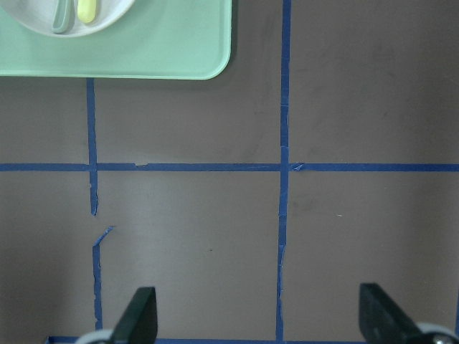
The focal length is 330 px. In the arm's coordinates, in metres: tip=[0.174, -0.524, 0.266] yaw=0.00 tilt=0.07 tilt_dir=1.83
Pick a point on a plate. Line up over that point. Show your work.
Plate: pixel (34, 13)
Where the gripper would land: (246, 209)
Gap right in the image ≈ -0.252 m
Gap up in the image ≈ 0.249 m
Image right, in the arm's axes = (cos(yaw), sin(yaw)) = (cos(0.00), sin(0.00)) = (1.000, 0.000)
Image up, in the arm's axes = (-sin(yaw), cos(yaw)) = (0.000, 1.000)
Move = gap right × image right + gap up × image up = -0.252 × (1.000, 0.000) + 0.249 × (0.000, 1.000) = (-0.252, 0.249) m
Goal = tip + move = (0.174, -0.524) + (-0.252, 0.249) = (-0.078, -0.275) m
Length of the move = √((-0.252)² + 0.249²) = 0.354 m
Lined up to begin with (within 0.02 m)? 0.354 ≥ 0.02, so no
